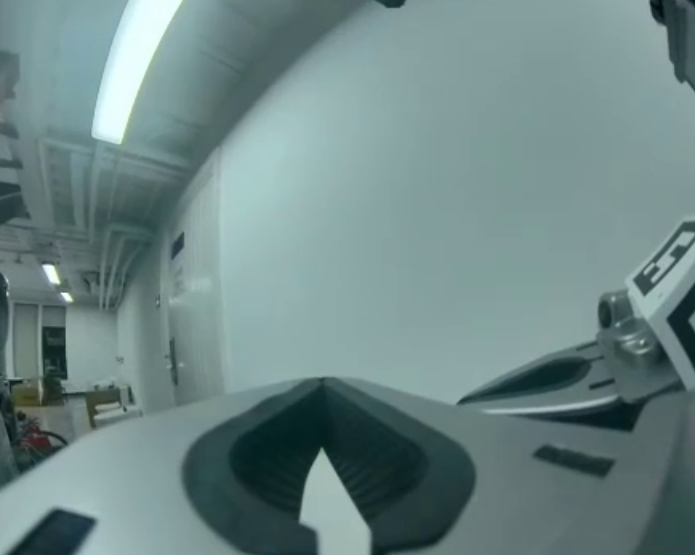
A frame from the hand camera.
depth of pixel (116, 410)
Roughly 75.5in.
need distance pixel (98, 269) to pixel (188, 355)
Roughly 93.8in.
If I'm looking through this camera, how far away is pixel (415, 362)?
Roughly 17.5in.
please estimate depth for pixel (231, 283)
Roughly 32.3in.
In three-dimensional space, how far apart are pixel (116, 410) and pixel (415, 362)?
Roughly 137.3in.
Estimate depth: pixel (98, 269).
Roughly 79.5in.
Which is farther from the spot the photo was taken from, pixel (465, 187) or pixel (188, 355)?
Pixel (188, 355).
